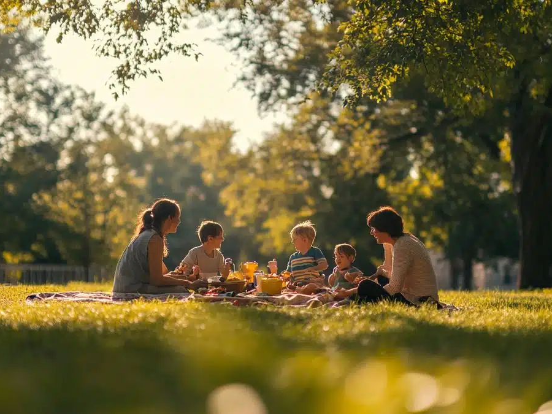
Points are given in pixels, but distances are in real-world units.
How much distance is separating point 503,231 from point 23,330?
4299 cm

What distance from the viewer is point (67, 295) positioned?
13.3 m

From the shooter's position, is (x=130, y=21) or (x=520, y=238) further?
(x=520, y=238)

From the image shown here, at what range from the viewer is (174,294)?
11.5 m

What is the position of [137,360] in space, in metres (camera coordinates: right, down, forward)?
(-0.84, 0.93, 5.26)

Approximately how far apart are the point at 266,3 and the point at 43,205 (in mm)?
20783

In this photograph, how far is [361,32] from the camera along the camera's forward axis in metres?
15.2

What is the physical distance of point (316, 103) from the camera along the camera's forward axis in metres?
30.6

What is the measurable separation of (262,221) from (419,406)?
5447 centimetres

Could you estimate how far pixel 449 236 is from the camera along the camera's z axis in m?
45.5

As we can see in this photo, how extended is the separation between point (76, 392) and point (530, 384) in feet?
7.94

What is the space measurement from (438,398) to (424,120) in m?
24.1

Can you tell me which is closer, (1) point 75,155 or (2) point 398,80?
(2) point 398,80

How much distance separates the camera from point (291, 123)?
104 feet

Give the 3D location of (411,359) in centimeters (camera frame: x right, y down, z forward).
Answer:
(84, 94, 539)

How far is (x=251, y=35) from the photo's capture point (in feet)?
83.1

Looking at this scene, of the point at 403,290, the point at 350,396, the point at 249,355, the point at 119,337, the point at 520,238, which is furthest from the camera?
the point at 520,238

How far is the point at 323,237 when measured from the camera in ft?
126

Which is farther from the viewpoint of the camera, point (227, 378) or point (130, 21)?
point (130, 21)

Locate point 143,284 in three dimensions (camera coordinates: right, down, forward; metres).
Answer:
(-1.80, 1.06, 11.89)

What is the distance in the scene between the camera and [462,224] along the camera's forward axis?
143 feet

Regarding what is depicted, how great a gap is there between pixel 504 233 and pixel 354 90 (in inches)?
1380

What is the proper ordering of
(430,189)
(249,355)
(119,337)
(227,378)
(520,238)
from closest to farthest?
(227,378) → (249,355) → (119,337) → (520,238) → (430,189)
